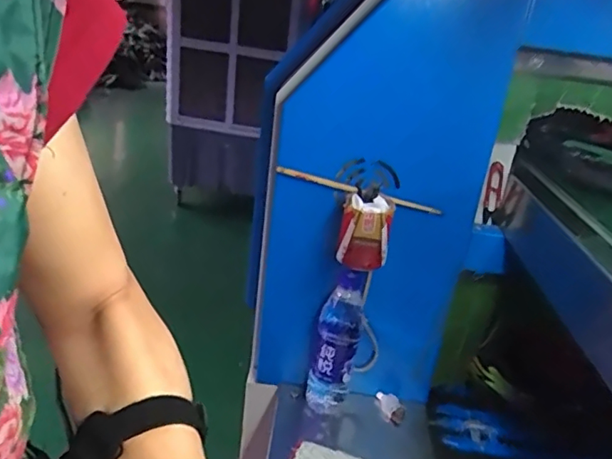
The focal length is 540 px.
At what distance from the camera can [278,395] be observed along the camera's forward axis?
848 millimetres

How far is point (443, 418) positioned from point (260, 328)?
1.072ft

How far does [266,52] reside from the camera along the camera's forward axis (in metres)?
2.82

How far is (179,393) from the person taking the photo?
34.8 centimetres

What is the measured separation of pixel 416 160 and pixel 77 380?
58.2cm

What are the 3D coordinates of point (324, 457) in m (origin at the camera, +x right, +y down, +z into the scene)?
(0.024, 0.291, 0.691)

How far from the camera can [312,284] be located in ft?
2.62

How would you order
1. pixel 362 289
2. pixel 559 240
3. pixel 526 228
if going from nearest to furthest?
pixel 559 240 < pixel 526 228 < pixel 362 289

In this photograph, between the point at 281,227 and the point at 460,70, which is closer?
the point at 460,70

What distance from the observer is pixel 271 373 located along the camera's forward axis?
860 millimetres

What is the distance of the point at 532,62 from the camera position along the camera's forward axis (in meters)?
0.70

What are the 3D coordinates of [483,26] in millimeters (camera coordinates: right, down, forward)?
(225, -257, 680)

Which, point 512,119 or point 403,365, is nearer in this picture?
point 512,119

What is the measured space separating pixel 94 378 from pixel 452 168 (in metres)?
0.56

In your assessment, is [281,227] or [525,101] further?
[281,227]

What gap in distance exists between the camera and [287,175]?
74.8 centimetres

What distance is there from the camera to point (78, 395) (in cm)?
35.3

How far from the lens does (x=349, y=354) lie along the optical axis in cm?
78.3

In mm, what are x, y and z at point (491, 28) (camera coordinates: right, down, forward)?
(234, -253, 676)

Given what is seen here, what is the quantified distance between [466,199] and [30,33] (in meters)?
0.63

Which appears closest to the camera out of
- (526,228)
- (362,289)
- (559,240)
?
(559,240)

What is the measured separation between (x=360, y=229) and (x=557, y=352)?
48.0 centimetres

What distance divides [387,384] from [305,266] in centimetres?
23.9
